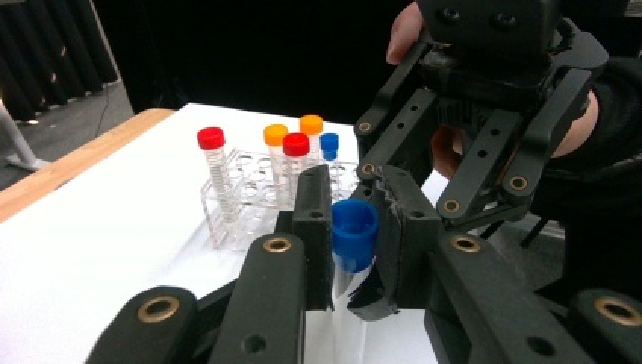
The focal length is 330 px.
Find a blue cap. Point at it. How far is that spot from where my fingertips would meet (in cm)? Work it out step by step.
Where the fingertips would meet: pixel (348, 204), depth ≈ 11.4 cm
Blue cap: pixel (355, 220), depth ≈ 9.2 cm
Forward = object depth − fingertip depth = 9.2 − 11.4 = -2.2 cm
Right of the fingertips ≈ 0.0 cm
Down from the fingertips ≈ 0.3 cm
Distance = √(forward² + right² + down²) = √((-2.2)² + 0.0² + 0.3²) = 2.2 cm
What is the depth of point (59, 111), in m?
2.010
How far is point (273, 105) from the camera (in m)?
1.232
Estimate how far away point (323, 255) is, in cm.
7.8
